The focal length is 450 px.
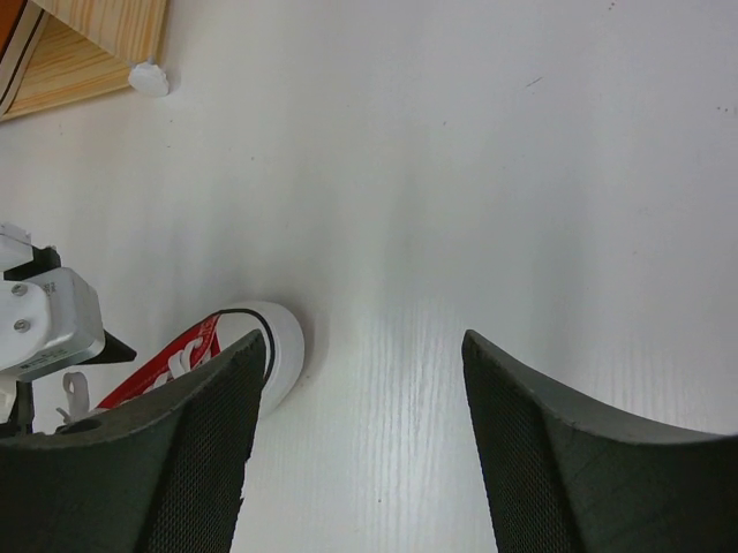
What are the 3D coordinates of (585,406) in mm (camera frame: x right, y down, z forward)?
(41, 24, 85)

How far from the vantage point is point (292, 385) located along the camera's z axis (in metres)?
0.32

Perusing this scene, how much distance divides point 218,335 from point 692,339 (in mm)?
294

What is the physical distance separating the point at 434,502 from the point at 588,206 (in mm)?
207

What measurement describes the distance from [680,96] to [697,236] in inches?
3.26

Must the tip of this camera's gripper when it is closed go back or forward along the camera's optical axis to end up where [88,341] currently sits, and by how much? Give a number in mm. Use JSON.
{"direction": "forward", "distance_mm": 65}

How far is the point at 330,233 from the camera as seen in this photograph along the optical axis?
343 millimetres

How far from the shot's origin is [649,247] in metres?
0.25

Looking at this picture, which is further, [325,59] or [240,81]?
[240,81]

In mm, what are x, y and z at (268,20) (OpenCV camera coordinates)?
(-89, -232, 402)

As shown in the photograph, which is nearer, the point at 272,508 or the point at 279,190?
the point at 272,508

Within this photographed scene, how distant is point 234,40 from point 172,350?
28.7 cm

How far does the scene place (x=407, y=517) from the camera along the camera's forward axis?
28.9 cm

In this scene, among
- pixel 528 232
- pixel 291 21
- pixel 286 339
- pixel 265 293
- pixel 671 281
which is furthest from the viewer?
pixel 291 21

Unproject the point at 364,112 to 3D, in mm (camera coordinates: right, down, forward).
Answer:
(-1, -127, 344)

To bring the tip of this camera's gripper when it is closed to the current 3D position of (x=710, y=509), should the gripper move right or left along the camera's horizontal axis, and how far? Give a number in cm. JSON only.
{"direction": "right", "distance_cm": 3.7}

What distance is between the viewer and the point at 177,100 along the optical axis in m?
0.44

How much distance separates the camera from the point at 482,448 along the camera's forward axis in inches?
4.83

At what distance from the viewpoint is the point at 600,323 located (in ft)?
0.84

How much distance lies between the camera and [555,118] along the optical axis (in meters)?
0.28

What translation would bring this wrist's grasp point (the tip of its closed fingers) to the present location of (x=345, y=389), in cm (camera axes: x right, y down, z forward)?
(-1.3, 5.9, 17.1)

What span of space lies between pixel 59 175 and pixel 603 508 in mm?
604

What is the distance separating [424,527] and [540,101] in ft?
0.93

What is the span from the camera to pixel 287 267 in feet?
1.16

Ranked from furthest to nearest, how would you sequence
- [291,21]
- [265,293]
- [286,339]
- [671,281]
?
[291,21] → [265,293] → [286,339] → [671,281]

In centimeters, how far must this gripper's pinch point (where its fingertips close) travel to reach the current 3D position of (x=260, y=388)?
3.6

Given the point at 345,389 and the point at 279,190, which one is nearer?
the point at 345,389
